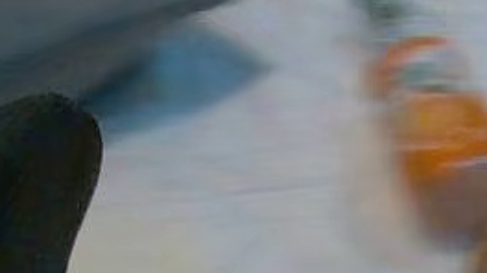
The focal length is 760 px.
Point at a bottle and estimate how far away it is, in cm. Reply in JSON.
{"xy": [460, 157], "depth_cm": 34.5}
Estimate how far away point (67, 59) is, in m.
0.415
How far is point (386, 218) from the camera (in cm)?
38.9
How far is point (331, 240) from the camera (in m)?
0.382
